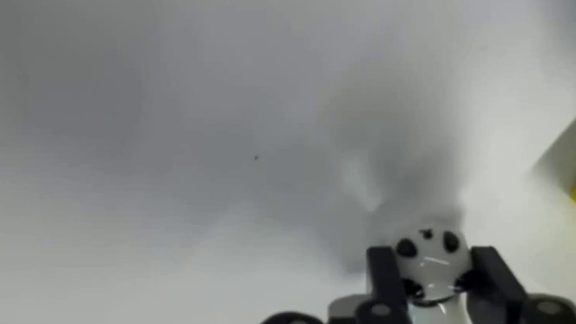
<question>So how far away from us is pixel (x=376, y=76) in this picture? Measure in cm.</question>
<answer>~15.8 cm</answer>
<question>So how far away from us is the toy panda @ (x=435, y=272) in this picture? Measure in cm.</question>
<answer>~15.2 cm</answer>
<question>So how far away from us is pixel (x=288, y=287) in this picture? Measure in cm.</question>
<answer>~18.1 cm</answer>
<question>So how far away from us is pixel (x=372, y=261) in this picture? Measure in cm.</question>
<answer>~15.7 cm</answer>
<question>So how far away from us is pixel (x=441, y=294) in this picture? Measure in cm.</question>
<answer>~15.4 cm</answer>
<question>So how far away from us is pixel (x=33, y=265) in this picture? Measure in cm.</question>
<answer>~17.1 cm</answer>
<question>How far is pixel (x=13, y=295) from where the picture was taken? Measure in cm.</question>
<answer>~17.4 cm</answer>
